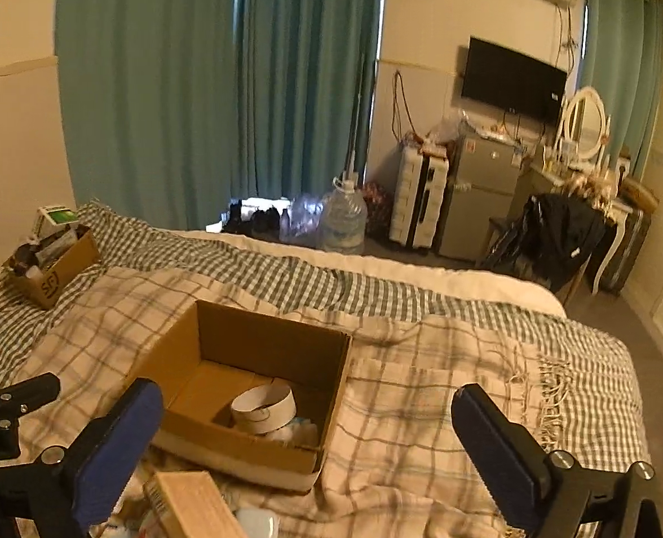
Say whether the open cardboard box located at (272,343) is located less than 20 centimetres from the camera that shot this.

No.

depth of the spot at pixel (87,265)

67 centimetres.

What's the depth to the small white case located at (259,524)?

28 centimetres.

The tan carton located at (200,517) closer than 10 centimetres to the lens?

No.

